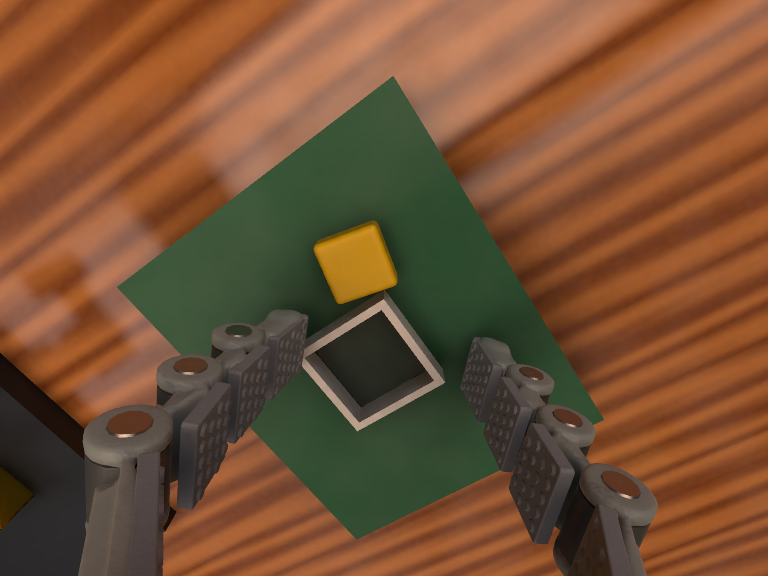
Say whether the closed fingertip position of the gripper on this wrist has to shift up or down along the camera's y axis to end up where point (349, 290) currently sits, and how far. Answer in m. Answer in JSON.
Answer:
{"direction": "up", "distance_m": 0.027}

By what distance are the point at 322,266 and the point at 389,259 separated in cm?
2.4

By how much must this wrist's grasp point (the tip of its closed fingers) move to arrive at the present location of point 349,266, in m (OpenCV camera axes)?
(-0.009, -0.035, 0.002)

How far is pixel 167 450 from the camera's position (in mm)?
83

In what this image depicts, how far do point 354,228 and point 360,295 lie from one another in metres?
0.02

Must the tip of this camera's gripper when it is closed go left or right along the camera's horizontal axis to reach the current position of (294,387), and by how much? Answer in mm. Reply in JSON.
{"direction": "left", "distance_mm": 35}

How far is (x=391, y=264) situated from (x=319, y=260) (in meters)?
0.03

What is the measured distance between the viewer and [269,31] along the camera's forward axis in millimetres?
152

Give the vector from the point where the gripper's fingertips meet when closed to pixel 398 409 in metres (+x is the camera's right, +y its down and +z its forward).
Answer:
(0.009, 0.024, 0.034)

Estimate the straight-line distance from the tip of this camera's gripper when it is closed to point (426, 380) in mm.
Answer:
30

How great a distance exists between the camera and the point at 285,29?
0.15m

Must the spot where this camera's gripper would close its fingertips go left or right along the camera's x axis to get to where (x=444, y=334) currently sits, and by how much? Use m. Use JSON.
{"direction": "right", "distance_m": 0.027}

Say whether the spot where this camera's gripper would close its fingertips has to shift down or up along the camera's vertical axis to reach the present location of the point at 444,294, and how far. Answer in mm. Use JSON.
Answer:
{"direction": "up", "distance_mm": 25}

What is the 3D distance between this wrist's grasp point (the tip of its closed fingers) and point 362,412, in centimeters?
3.9

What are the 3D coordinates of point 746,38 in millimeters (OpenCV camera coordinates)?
(128, -88, 149)

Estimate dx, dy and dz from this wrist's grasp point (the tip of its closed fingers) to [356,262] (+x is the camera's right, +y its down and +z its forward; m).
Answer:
(-0.007, -0.037, 0.001)

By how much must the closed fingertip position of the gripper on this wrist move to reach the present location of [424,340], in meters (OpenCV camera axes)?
(0.019, -0.007, 0.022)

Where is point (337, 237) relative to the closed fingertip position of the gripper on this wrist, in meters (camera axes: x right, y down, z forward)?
(-0.013, -0.045, -0.001)

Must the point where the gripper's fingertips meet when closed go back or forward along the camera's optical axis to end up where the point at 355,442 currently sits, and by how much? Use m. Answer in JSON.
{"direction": "forward", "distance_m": 0.041}

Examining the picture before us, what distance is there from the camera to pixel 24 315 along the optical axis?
195 millimetres
